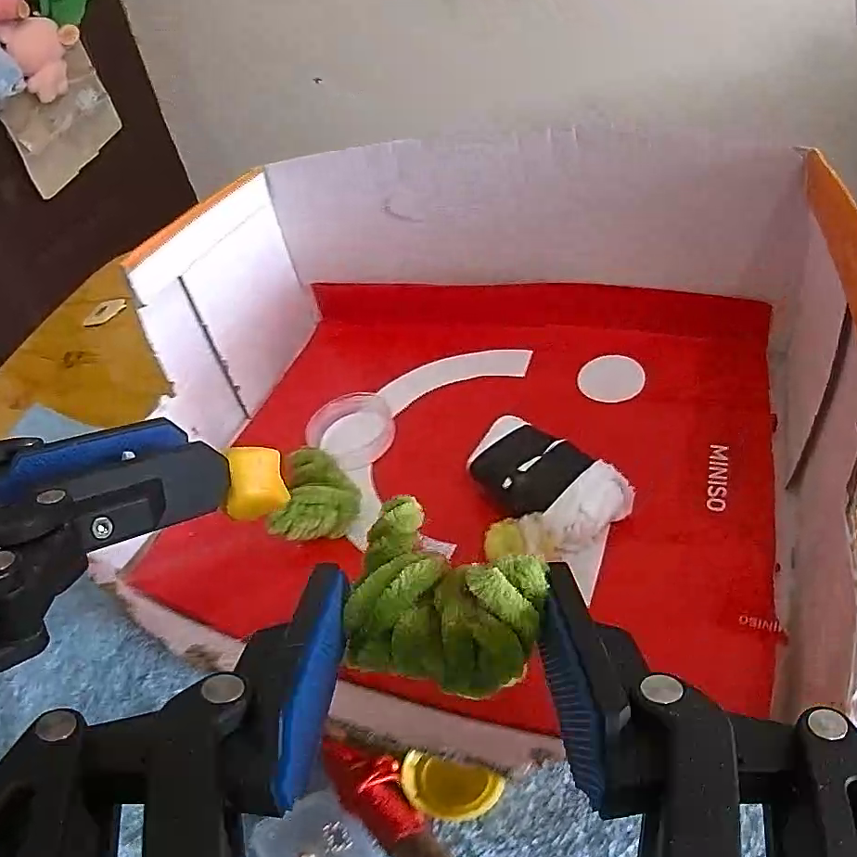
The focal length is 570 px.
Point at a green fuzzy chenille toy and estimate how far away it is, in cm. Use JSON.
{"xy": [452, 617], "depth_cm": 10.2}
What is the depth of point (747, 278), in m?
0.231
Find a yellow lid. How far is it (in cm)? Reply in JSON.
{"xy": [452, 784], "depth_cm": 15.1}
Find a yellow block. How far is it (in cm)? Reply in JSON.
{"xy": [254, 482], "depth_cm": 15.3}
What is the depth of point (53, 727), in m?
0.061
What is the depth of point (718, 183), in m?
0.208
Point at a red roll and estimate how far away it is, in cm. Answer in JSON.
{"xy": [396, 825], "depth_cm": 12.9}
